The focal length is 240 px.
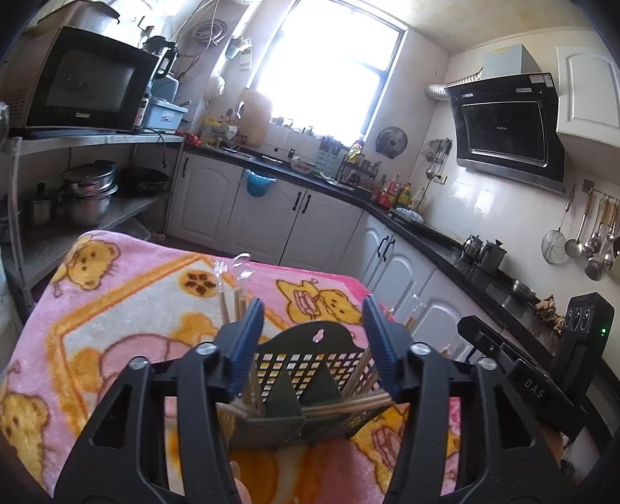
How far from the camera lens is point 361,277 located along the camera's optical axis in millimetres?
1389

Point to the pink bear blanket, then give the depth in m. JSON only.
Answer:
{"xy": [128, 310], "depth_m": 0.298}

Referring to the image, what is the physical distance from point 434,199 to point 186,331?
1884 mm

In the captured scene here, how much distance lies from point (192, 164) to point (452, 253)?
5.213 ft

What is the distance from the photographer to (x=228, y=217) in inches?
58.25

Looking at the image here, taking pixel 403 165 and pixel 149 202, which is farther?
pixel 403 165

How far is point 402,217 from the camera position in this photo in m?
1.248

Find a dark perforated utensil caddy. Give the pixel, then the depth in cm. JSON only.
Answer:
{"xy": [306, 372], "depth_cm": 24.7}

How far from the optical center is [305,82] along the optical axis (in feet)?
5.794

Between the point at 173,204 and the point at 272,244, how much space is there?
0.737 m

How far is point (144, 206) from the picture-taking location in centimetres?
98.7

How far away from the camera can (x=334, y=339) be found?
0.787ft

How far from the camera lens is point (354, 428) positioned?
0.793 feet

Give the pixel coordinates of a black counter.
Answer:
(426,233)

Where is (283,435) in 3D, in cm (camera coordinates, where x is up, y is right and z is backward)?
(-18.9, -2.6, -18.5)

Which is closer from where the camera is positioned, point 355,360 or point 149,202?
point 355,360

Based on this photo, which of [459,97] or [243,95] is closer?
[459,97]

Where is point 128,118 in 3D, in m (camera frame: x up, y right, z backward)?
(0.389, -0.546, -0.484)

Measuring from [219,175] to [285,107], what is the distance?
3.143ft

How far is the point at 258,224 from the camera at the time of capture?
1.526m
